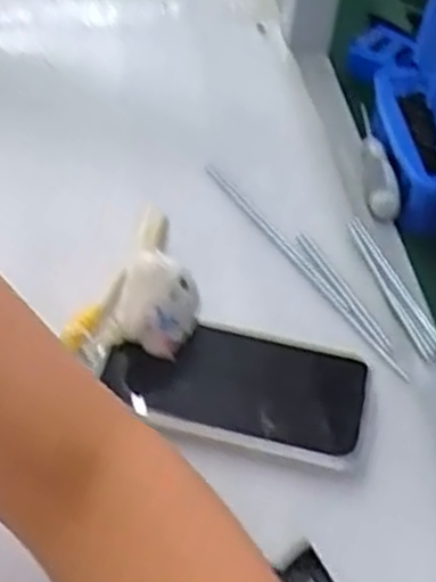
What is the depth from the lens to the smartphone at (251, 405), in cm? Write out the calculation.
Edges: (107, 358), (363, 420)
Physical size parallel to the image plane ≈ 14.6 cm
Apparent size = √((363 - 107)² + (420 - 358)²) = 263 px
Focal length ≈ 820 px
Depth = focal length · physical size / apparent size = 820 · 14.6 / 263 = 45.5 cm
